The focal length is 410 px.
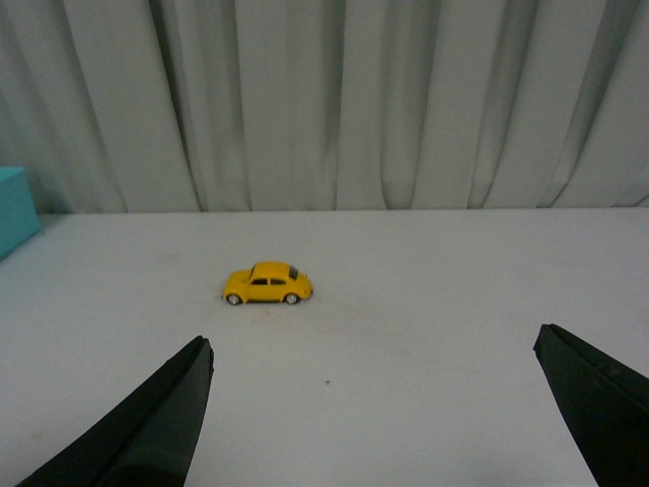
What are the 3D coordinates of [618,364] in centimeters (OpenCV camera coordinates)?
(5.9, 2.3, 8.1)

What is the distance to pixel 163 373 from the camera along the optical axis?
0.081 metres

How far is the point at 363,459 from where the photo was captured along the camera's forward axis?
0.338 metres

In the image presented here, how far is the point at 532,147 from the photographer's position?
2.018 feet

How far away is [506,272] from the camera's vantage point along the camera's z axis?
57.7 centimetres

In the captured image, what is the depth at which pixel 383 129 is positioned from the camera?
0.613 m

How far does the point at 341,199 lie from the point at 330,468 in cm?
42.0

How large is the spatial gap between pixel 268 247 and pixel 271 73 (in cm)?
25.6

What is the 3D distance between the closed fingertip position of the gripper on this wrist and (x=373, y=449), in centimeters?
29.0

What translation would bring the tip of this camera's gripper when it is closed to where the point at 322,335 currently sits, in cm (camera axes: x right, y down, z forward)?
(-1.0, 7.8, 36.8)

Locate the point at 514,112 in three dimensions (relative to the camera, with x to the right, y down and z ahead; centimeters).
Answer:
(28.0, -20.1, 59.1)

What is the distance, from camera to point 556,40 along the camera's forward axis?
53.4 cm

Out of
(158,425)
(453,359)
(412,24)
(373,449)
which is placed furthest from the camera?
(412,24)

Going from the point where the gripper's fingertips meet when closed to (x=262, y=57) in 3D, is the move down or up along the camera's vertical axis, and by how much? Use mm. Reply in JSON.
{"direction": "up", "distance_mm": 279}

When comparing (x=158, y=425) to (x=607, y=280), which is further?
(x=607, y=280)

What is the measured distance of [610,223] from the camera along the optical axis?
699mm

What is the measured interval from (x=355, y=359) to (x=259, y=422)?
12.1cm

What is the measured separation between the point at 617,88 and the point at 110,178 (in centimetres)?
77.3

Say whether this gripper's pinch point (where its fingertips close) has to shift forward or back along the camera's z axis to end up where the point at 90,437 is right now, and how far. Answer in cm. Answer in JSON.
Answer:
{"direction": "back", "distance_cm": 3.5}

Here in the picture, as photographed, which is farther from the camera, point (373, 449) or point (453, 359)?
point (453, 359)

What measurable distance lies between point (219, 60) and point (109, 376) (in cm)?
42.4

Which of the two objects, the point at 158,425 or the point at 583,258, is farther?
the point at 583,258

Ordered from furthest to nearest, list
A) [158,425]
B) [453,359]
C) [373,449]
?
[453,359] → [373,449] → [158,425]

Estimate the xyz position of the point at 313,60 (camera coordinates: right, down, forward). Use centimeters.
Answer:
(-1.5, -25.7, 55.0)

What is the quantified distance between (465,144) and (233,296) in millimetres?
409

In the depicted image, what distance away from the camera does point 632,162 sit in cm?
63.0

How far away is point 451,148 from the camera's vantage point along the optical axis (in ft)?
2.016
